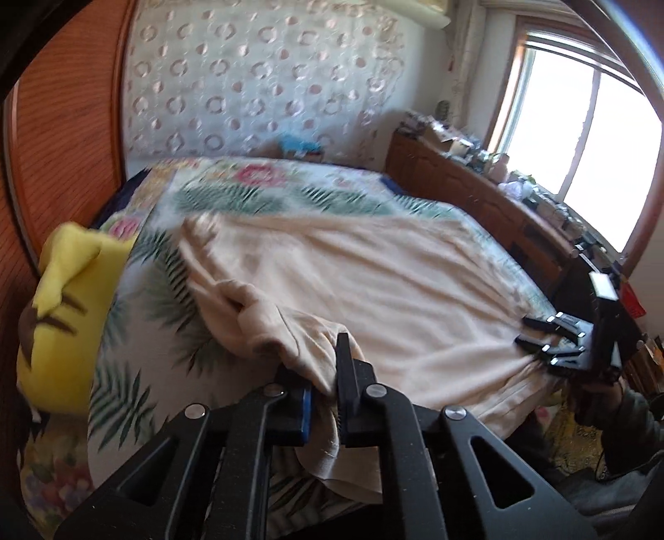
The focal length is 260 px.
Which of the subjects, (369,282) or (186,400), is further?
(369,282)

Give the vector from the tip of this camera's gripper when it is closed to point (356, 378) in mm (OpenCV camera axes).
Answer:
(11, 0, -44)

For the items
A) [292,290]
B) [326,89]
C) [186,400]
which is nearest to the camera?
[186,400]

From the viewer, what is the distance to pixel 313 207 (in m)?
0.394

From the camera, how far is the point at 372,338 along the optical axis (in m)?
0.216

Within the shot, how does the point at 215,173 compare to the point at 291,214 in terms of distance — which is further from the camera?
the point at 215,173

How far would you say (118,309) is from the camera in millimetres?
184

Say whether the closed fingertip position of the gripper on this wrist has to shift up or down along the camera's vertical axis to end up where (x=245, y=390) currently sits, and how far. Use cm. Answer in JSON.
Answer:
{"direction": "down", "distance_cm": 4.5}

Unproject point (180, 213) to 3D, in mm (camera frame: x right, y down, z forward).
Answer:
(-205, -94, 316)

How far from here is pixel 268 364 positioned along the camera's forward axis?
18.8 centimetres

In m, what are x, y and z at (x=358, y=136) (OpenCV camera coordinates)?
(0.283, -1.209, 1.930)

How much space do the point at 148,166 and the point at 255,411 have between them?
1402 mm

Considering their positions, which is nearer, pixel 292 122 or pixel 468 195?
pixel 468 195

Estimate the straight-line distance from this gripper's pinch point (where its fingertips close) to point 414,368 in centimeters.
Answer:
10.9

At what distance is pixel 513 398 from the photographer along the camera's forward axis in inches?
6.95

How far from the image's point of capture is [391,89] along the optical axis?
1.679 m

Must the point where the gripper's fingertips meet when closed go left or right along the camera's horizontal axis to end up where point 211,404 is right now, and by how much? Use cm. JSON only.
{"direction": "left", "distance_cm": 8.0}

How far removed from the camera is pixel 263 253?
10.32 inches

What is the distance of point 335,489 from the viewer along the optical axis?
0.118m

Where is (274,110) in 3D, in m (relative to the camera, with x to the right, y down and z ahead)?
(-0.390, -1.285, 1.625)

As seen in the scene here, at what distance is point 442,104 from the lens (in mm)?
1778

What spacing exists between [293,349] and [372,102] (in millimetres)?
2248

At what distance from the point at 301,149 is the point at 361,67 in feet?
2.867

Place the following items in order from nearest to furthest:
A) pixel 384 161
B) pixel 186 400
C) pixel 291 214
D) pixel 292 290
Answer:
1. pixel 186 400
2. pixel 292 290
3. pixel 291 214
4. pixel 384 161

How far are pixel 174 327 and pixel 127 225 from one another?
61.6 centimetres

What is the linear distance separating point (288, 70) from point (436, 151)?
1254 mm

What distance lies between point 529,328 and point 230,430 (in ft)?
1.238
